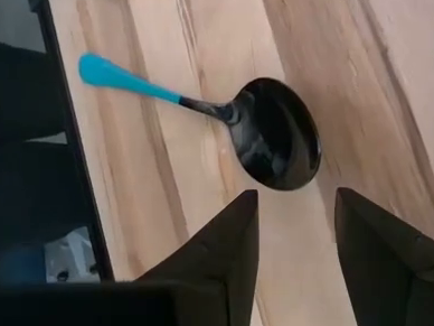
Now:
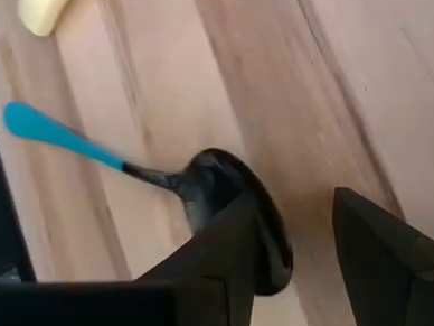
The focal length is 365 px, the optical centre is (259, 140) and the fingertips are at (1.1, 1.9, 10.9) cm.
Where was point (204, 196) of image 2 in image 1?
[249, 116]
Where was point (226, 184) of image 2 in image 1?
[268, 103]
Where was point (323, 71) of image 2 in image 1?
[355, 5]
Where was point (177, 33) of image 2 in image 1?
out of view
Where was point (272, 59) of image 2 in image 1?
out of view
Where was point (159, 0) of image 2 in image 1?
out of view
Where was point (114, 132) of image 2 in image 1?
[173, 73]
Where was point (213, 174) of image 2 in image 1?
[257, 96]
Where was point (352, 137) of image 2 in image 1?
[377, 62]
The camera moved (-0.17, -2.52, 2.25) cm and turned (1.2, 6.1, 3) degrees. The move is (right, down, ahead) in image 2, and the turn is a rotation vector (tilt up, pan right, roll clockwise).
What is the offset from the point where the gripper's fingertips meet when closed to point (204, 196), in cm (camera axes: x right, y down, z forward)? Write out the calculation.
Match in image 1: (249, 116)
Lens distortion: small
With the camera's turn undone = (249, 116) rotated by (-1.2, -6.1, -3) degrees = (209, 125)
Disparity in y = 125 - 196 = -71 px
Pixels from centre = 125 - 140 = -15 px
Depth = (focal length * move down - pixels from centre * move ahead) / disparity = (365 * (-2.52) - (-15) * 2.25) / (-71) = (-919.8 - (-33.75)) / (-71) = -886.05 / (-71) = 12.5 cm
Right of the camera = (x - centre x) * depth / focal length = (204 - 259) * 12.5 / 365 = -1.9 cm
Down from the camera = (y - centre y) * depth / focal length = (196 - 140) * 12.5 / 365 = 1.9 cm
Offset = (right, down, depth) - fingertips = (-1.9, 1.9, 12.5) - (1.1, 1.9, 10.9) = (-3.0, 0.0, 1.6) cm
If I closed now, would that point be between the fingertips? maybe
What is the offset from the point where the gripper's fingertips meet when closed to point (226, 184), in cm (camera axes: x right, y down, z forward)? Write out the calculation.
Match in image 1: (268, 103)
Lens distortion: small
With the camera's turn undone = (268, 103) rotated by (-1.2, -6.1, -3) degrees = (227, 111)
Disparity in y = 111 - 184 = -73 px
Pixels from centre = 111 - 140 = -29 px
Depth = (focal length * move down - pixels from centre * move ahead) / disparity = (365 * (-2.52) - (-29) * 2.25) / (-73) = (-919.8 - (-65.25)) / (-73) = -854.55 / (-73) = 11.7 cm
Right of the camera = (x - centre x) * depth / focal length = (226 - 259) * 11.7 / 365 = -1.1 cm
Down from the camera = (y - centre y) * depth / focal length = (184 - 140) * 11.7 / 365 = 1.4 cm
Offset = (right, down, depth) - fingertips = (-1.1, 1.4, 11.7) - (1.1, 1.9, 10.9) = (-2.2, -0.5, 0.8) cm
If I closed now, would that point be between the fingertips? maybe
